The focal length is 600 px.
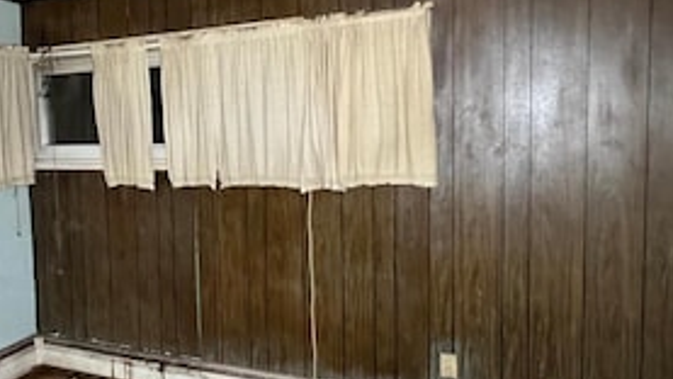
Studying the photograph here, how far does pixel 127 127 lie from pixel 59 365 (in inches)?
69.9

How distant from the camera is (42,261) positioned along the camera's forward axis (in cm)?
389

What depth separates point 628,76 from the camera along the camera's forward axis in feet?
9.82

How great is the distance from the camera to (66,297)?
3857mm

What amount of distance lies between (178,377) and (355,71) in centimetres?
215

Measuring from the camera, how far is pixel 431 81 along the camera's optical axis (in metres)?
3.14

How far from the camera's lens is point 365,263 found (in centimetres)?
336

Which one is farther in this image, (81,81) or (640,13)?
(81,81)

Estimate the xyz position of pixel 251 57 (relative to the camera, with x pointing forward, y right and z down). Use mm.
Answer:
(3306, -499, -738)

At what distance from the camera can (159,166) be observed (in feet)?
11.7

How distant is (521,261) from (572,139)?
0.61m

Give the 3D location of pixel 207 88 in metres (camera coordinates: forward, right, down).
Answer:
(3.38, -0.76, -0.58)

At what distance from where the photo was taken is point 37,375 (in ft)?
12.3

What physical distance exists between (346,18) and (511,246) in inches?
54.4

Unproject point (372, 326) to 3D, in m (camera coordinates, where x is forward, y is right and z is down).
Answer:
(3.38, 0.15, 0.73)

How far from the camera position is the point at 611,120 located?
3.02 m

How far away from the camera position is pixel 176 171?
11.5ft

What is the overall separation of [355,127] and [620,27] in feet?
3.93

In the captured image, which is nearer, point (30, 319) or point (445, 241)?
point (445, 241)

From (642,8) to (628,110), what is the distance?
43cm
